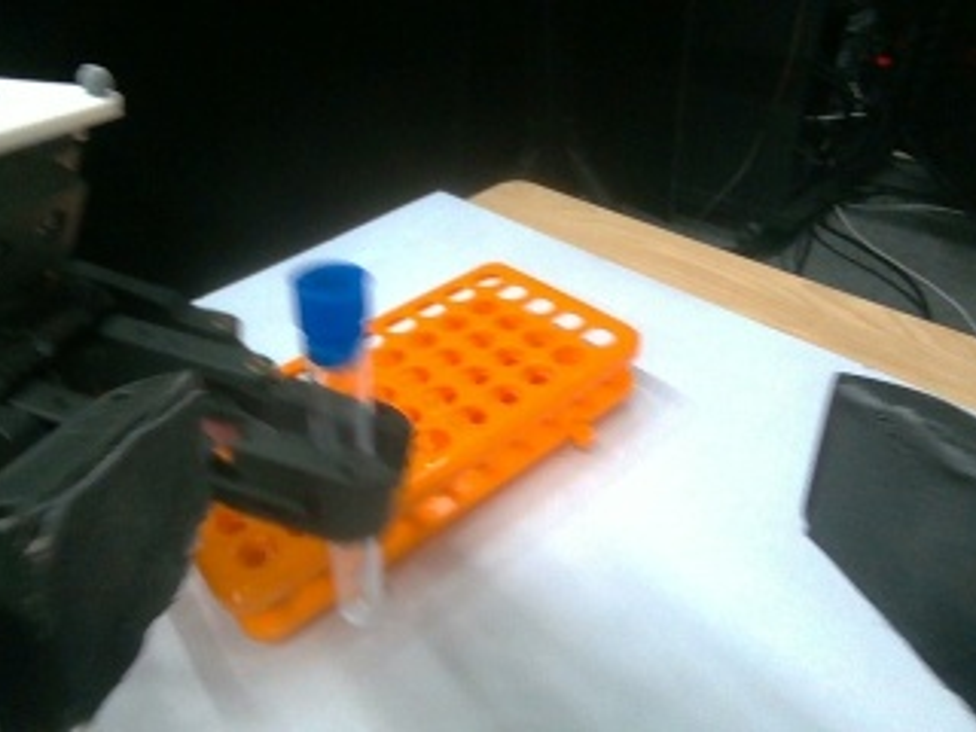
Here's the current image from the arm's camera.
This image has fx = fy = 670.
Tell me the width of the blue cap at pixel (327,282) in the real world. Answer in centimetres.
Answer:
1.4 centimetres
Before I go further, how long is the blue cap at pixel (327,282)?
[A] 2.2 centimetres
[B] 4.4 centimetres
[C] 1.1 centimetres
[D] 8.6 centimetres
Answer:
[A] 2.2 centimetres
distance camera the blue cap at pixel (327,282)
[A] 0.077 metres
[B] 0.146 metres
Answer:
[B] 0.146 metres
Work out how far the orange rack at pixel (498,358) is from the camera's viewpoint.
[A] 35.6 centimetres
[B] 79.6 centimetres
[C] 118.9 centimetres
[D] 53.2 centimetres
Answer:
[A] 35.6 centimetres
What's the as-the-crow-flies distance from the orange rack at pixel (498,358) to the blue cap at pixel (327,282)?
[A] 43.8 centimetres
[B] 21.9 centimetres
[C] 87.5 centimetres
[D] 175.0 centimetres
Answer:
[B] 21.9 centimetres
